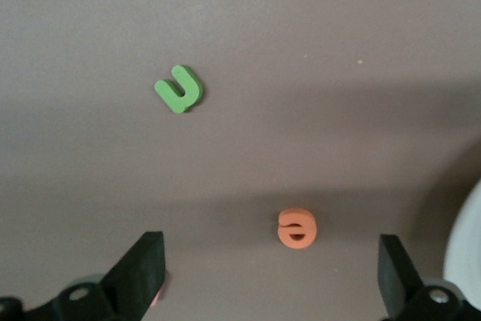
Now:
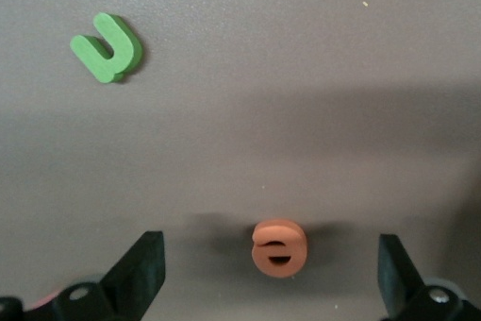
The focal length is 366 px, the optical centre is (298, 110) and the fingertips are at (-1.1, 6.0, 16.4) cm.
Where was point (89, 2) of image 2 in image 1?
[167, 56]
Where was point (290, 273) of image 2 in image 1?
[304, 246]
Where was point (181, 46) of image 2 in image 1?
[231, 86]
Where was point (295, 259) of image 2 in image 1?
[308, 236]
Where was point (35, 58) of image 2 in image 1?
[127, 95]
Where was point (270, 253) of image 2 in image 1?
[290, 231]
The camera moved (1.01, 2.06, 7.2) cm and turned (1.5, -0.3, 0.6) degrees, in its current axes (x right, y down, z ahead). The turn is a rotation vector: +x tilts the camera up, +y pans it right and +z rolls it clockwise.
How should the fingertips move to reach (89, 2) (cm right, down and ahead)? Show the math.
Same point in image 1: (167, 56)
Lens distortion: small
Without the rotation = (167, 56) rotated by (-1.5, 0.3, -0.6) degrees = (169, 67)
Disparity in x = 169 − 89 = 80 px
Pixels from centre = 169 − 298 = -129 px
Depth = (focal length × move right − pixels from centre × move ahead) / disparity = (366 × 1.01 − (-129) × 7.2) / 80 = (369.66 − (-928.8)) / 80 = 1298.46 / 80 = 16.2 cm
Right of the camera ≈ -9.4 cm
Down from the camera ≈ -4.8 cm
From the fingertips = (right, down, depth) − fingertips = (-9.4, -4.8, 16.2) − (-1.1, 6.0, 16.4) = (-8.3, -10.8, -0.2) cm
If I closed now, would that point be between the fingertips? no
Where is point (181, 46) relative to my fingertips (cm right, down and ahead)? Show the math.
Same point in image 1: (231, 86)
Lens distortion: small
Without the rotation = (231, 86) rotated by (-1.5, 0.3, -0.6) degrees = (233, 96)
Disparity in x = 233 − 181 = 52 px
Pixels from centre = 233 − 298 = -65 px
Depth = (focal length × move right − pixels from centre × move ahead) / disparity = (366 × 1.01 − (-65) × 7.2) / 52 = (369.66 − (-468)) / 52 = 837.66 / 52 = 16.1 cm
Right of the camera = (x − centre x) × depth / focal length = (181 − 298) × 16.1 / 366 = -5.1 cm
Down from the camera = (y − centre y) × depth / focal length = (46 − 110) × 16.1 / 366 = -2.8 cm
From the fingertips = (right, down, depth) − fingertips = (-5.1, -2.8, 16.1) − (-1.1, 6.0, 16.4) = (-4.0, -8.8, -0.3) cm
If I closed now, would that point be between the fingertips? no
